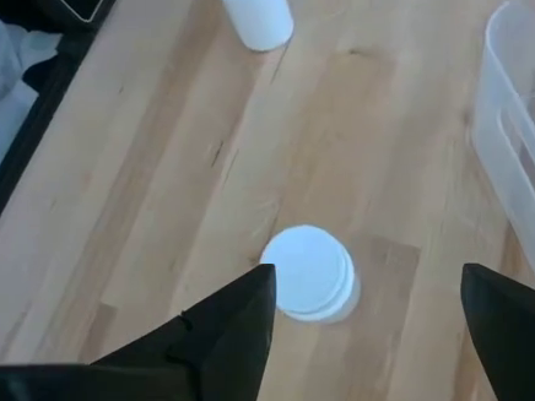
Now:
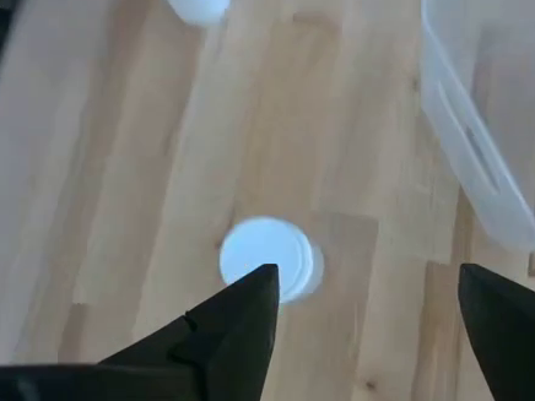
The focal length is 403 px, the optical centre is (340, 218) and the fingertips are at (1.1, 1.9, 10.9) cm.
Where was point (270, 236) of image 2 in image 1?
[313, 242]
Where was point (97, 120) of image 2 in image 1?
[153, 130]
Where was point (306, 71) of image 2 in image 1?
[358, 100]
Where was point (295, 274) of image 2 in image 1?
[332, 293]
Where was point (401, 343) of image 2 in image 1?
[436, 383]
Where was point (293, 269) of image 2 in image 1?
[331, 287]
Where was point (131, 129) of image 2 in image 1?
[184, 140]
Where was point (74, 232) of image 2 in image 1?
[114, 234]
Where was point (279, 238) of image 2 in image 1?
[322, 246]
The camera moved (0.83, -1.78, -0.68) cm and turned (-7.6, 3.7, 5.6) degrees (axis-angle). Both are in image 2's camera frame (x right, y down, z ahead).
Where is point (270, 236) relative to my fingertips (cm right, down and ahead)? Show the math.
In image 1: (313, 242)
Lens distortion: small
Without the rotation = (313, 242) rotated by (7.6, -3.7, -5.6) degrees = (287, 192)
Disparity in y = 192 - 236 = -44 px
Pixels from centre = 192 - 218 = -26 px
Depth = (focal length · move down - pixels from centre · move ahead) / disparity = (403 · (-1.78) - (-26) · (-0.68)) / (-44) = (-717.34 - 17.68) / (-44) = -735.02 / (-44) = 16.7 cm
Right of the camera = (x - centre x) · depth / focal length = (270 - 340) · 16.7 / 403 = -2.9 cm
Down from the camera = (y - centre y) · depth / focal length = (236 - 218) · 16.7 / 403 = 0.7 cm
From the fingertips = (right, down, depth) - fingertips = (-2.9, 0.7, 16.7) - (1.1, 1.9, 10.9) = (-4.0, -1.2, 5.8) cm
Between the fingers? no
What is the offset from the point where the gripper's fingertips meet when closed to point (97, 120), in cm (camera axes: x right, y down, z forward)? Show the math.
In image 1: (153, 130)
Lens distortion: small
Without the rotation = (153, 130) rotated by (7.6, -3.7, -5.6) degrees = (102, 90)
Disparity in y = 90 - 120 = -30 px
Pixels from centre = 90 - 218 = -128 px
Depth = (focal length · move down - pixels from centre · move ahead) / disparity = (403 · (-1.78) - (-128) · (-0.68)) / (-30) = (-717.34 - 87.04) / (-30) = -804.38 / (-30) = 26.8 cm
Right of the camera ≈ -16.4 cm
Down from the camera ≈ -6.6 cm
From the fingertips = (right, down, depth) - fingertips = (-16.4, -6.6, 26.8) - (1.1, 1.9, 10.9) = (-17.5, -8.5, 15.9) cm
Between the fingers? no
